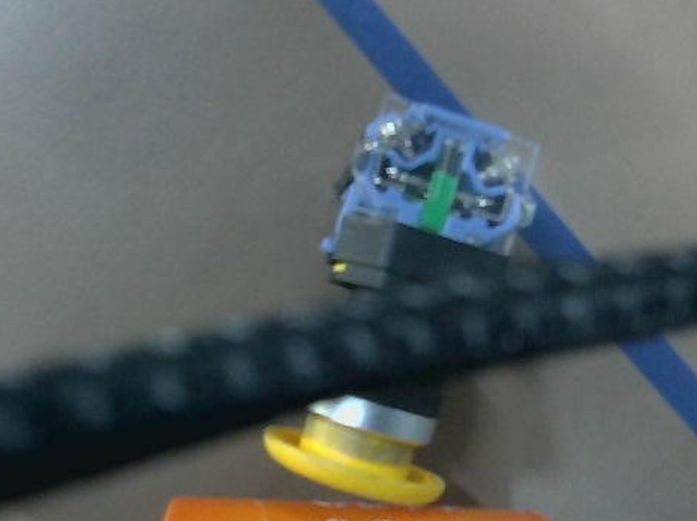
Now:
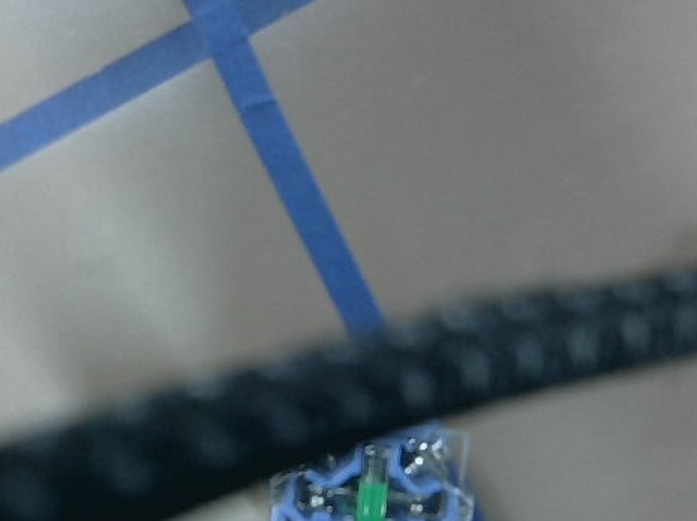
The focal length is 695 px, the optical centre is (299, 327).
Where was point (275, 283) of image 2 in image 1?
[313, 67]
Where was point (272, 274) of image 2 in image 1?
[307, 58]
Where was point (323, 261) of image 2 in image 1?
[359, 30]
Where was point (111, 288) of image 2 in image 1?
[137, 115]
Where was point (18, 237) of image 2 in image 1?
[22, 83]
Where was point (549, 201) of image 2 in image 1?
out of view
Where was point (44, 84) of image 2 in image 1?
out of view
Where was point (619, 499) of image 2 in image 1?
out of view
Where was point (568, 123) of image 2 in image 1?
out of view
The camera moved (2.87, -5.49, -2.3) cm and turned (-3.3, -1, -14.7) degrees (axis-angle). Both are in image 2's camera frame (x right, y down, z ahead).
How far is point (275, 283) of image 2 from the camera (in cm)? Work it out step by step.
Same point in image 1: (313, 67)
Lens distortion: small
Without the rotation = (313, 67) rotated by (3.3, 1, 14.7) degrees = (398, 34)
Disparity in y = 34 - 283 = -249 px
Pixels from centre = 34 - 327 = -293 px
Depth = (focal length * move down - pixels from centre * move ahead) / disparity = (695 * (-5.49) - (-293) * (-2.3)) / (-249) = (-3815.55 - 673.9) / (-249) = -4489.45 / (-249) = 18.0 cm
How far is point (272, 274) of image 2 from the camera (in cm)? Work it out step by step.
Same point in image 1: (307, 58)
Lens distortion: small
Without the rotation = (307, 58) rotated by (3.3, 1, 14.7) degrees = (394, 24)
Disparity in y = 24 - 274 = -250 px
Pixels from centre = 24 - 327 = -303 px
Depth = (focal length * move down - pixels from centre * move ahead) / disparity = (695 * (-5.49) - (-303) * (-2.3)) / (-250) = (-3815.55 - 696.9) / (-250) = -4512.45 / (-250) = 18.0 cm
